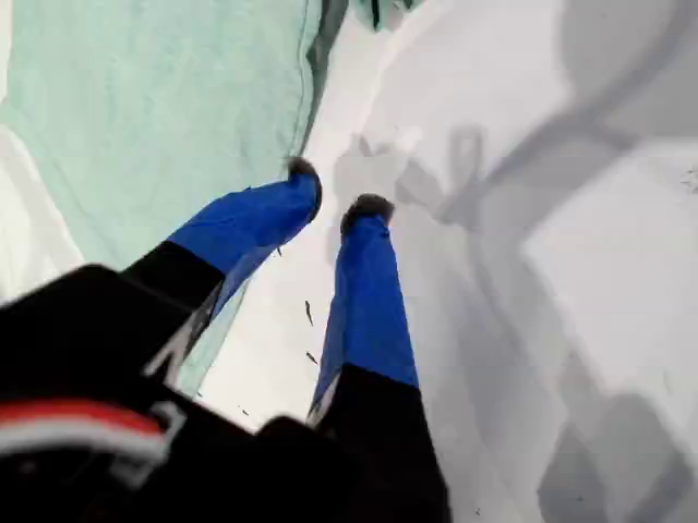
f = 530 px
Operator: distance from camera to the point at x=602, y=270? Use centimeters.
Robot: 15.8 cm.
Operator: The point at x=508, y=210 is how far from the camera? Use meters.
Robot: 0.170 m.
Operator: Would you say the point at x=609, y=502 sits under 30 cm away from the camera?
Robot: Yes.
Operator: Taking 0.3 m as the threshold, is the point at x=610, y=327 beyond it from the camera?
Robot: No.
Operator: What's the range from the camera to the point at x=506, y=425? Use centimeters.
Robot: 19.6 cm.
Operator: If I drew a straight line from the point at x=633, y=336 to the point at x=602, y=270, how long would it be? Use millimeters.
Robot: 21 mm.
